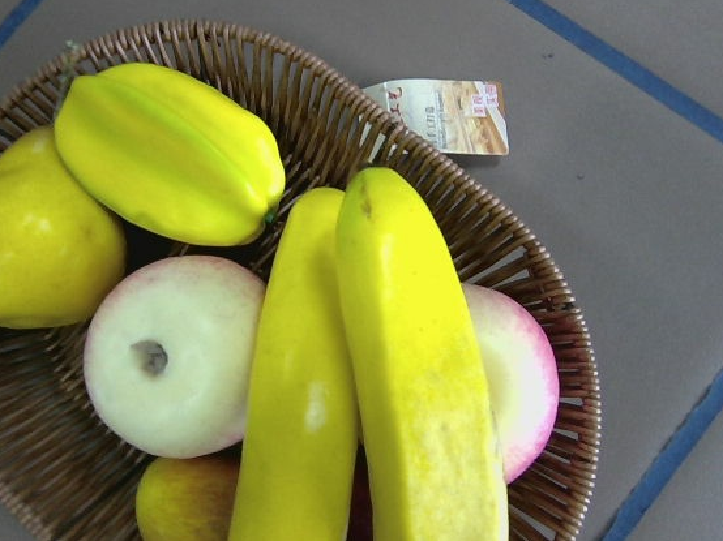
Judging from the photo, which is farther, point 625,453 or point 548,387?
point 625,453

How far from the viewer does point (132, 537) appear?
258mm

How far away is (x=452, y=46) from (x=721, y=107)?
0.134 m

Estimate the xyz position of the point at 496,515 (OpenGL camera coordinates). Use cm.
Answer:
(3.5, -6.4, -15.9)

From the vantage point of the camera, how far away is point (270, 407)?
18.7cm

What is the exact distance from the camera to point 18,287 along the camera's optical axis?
0.739 feet

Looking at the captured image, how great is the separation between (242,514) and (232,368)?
0.164 ft

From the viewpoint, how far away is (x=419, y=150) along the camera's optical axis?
0.842 ft

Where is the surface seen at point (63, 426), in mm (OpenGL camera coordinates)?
(-138, -72, -276)

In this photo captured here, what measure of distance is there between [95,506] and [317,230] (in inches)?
6.55

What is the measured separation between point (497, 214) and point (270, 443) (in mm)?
133

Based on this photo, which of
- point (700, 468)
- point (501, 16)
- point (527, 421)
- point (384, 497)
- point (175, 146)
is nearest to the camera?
point (384, 497)

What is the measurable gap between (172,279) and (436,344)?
106mm

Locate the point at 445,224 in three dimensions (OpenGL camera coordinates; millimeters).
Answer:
(38, 21, -272)

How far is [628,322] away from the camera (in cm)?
28.8

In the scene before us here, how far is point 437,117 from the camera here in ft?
0.969

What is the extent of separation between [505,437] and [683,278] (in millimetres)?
142

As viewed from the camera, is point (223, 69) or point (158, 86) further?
point (223, 69)

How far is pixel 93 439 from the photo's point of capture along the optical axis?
0.917 feet

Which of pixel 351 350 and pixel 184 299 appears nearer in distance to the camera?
pixel 351 350

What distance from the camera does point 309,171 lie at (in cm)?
29.3

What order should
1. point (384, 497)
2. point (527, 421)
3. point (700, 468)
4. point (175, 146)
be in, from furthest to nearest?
1. point (700, 468)
2. point (175, 146)
3. point (527, 421)
4. point (384, 497)

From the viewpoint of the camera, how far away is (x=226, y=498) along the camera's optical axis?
22.6cm
